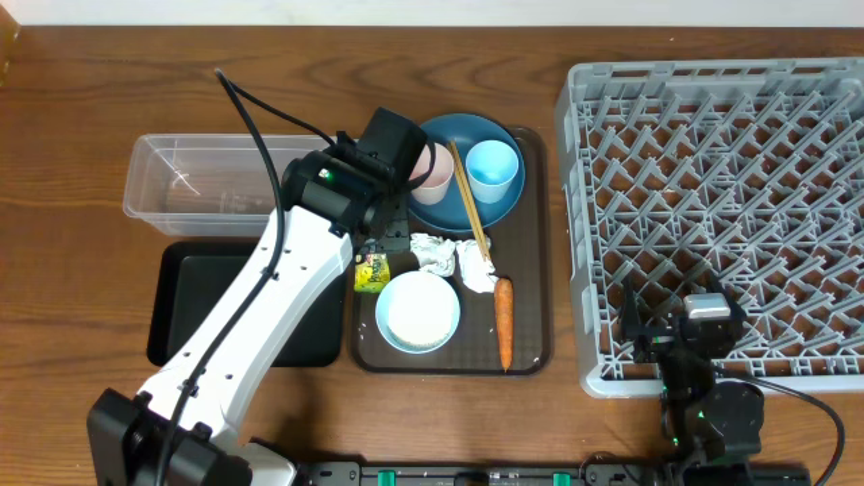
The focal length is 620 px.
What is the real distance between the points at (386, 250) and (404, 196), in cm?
6.2
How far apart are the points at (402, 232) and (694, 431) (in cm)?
36.6
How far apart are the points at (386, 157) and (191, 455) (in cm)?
28.9
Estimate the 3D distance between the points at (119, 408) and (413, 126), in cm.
33.2
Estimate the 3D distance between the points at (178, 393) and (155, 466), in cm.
7.3
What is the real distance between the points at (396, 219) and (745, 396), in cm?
39.2
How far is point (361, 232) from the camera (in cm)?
50.8
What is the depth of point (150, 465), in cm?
43.9
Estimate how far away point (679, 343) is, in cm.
69.1
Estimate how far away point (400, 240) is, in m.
0.671
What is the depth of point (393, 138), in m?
0.553
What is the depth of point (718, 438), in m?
0.593
